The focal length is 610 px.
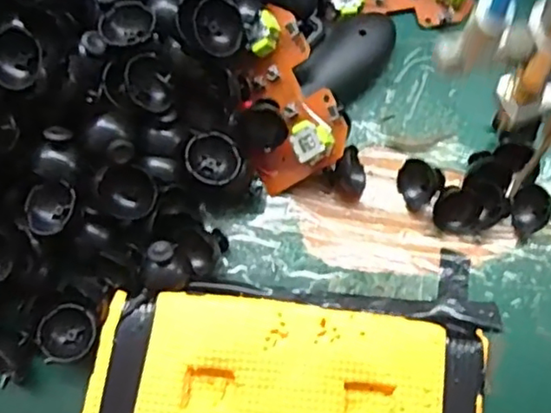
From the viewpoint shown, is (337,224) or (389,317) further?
(337,224)

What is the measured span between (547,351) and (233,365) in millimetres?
166

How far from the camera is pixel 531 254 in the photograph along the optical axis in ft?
1.080

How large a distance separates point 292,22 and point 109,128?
11.0 centimetres

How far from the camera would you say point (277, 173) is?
1.127 ft

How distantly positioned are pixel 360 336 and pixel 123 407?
0.401 feet

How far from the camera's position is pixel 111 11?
325 mm

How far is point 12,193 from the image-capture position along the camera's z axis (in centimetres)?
31.4

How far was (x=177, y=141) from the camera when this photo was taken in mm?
331

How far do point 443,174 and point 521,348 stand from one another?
10.3 cm

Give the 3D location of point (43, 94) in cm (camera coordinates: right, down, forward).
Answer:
(-11.0, -5.3, 30.6)

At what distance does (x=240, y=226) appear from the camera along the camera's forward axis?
341 mm

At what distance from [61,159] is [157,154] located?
0.154ft

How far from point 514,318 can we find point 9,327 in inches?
10.37

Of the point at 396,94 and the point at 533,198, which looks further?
the point at 396,94

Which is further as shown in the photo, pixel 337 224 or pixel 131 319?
pixel 337 224

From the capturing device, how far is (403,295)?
0.323 meters

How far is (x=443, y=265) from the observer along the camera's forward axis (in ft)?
1.080

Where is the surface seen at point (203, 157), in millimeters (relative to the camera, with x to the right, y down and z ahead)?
(-37, -25, 329)

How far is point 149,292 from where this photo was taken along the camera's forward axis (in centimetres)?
31.6

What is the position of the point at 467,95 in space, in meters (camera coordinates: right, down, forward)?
(0.114, -0.065, 0.362)
